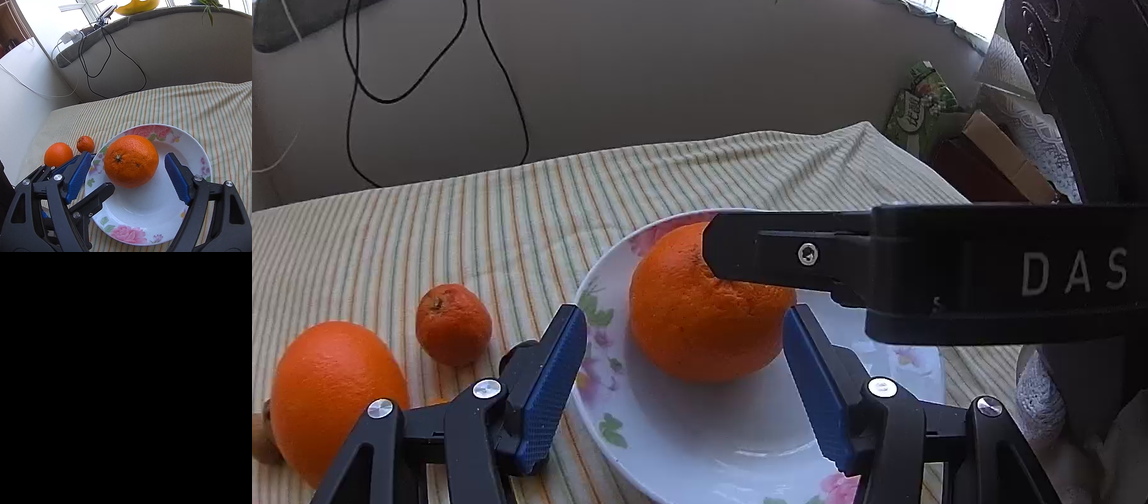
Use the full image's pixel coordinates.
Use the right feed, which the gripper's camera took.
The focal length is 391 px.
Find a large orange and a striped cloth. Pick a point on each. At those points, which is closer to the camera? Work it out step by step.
Large orange: at (705, 309), depth ≈ 14.0 cm
Striped cloth: at (439, 233), depth ≈ 22.2 cm
Depths: 14.0 < 22.2
Closer: large orange
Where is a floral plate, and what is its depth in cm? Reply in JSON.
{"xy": [724, 487], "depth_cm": 11.5}
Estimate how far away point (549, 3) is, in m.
0.399
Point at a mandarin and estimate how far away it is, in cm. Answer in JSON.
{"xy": [452, 325], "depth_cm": 14.6}
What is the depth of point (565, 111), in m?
0.497
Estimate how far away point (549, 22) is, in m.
0.414
